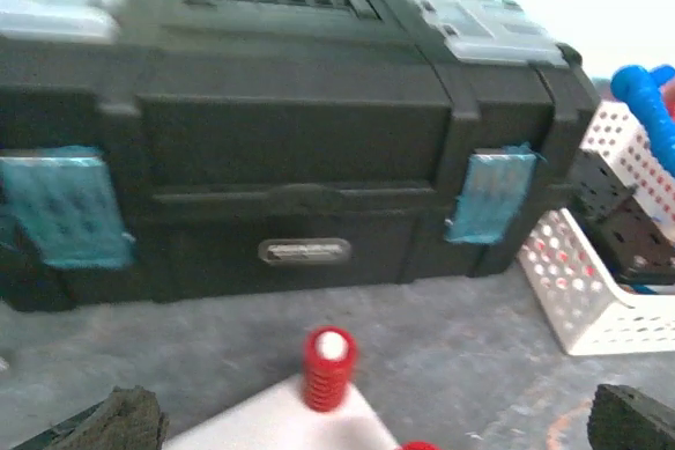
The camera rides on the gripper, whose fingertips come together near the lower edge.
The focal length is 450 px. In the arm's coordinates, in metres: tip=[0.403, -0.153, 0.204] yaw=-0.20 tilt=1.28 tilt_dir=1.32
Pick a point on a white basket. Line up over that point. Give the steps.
White basket: pixel (596, 319)
Spot straight below the gripper: below the image
Error right in the image ≈ 0.173 m
Error up in the image ≈ 0.166 m
Image right, in the arm's axes = (cos(yaw), sin(yaw)) = (cos(-0.20), sin(-0.20)) = (0.980, -0.199)
Image up, in the arm's axes = (-sin(yaw), cos(yaw)) = (0.199, 0.980)
Move = error right × image right + error up × image up = 0.173 × (0.980, -0.199) + 0.166 × (0.199, 0.980) = (0.203, 0.128) m
Goal = tip + move = (0.403, -0.153) + (0.203, 0.128) = (0.606, -0.025) m
Distance to move = √(0.203² + 0.128²) = 0.240 m
Lined up before the move (within 0.02 m)? 0.240 ≥ 0.02, so no
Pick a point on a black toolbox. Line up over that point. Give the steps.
Black toolbox: pixel (286, 147)
Spot straight below the gripper: below the image
Error right in the image ≈ -0.050 m
Error up in the image ≈ 0.196 m
Image right, in the arm's axes = (cos(yaw), sin(yaw)) = (cos(-0.20), sin(-0.20)) = (0.980, -0.199)
Image up, in the arm's axes = (-sin(yaw), cos(yaw)) = (0.199, 0.980)
Move = error right × image right + error up × image up = -0.050 × (0.980, -0.199) + 0.196 × (0.199, 0.980) = (-0.010, 0.202) m
Goal = tip + move = (0.403, -0.153) + (-0.010, 0.202) = (0.393, 0.049) m
Distance to move = √((-0.010)² + 0.202²) = 0.202 m
Lined up before the move (within 0.02 m)? 0.202 ≥ 0.02, so no
